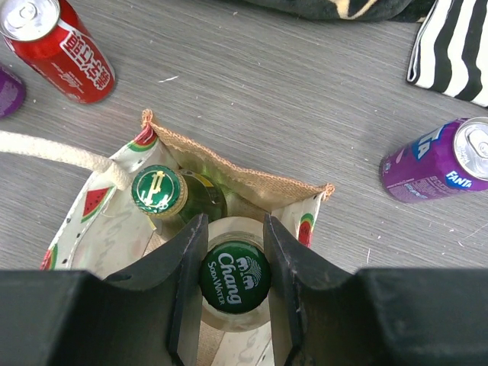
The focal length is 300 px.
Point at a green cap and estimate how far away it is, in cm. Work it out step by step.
Location: (234, 270)
Opposite edges: (235, 240), (235, 313)
Apparent span = 313 − 240 = 73 px
True span ≈ 2.7 cm
Distance from the camera = focal length × true span / apparent span = 300 × 2.7 / 73 = 11.1 cm
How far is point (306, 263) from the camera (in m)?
0.081
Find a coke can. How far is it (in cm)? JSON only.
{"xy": [44, 32], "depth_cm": 24.2}
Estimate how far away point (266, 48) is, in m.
0.373
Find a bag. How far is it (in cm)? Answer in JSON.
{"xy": [104, 234], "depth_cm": 22.5}
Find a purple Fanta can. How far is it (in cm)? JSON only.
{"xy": [444, 164], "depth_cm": 24.6}
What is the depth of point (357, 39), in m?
0.380
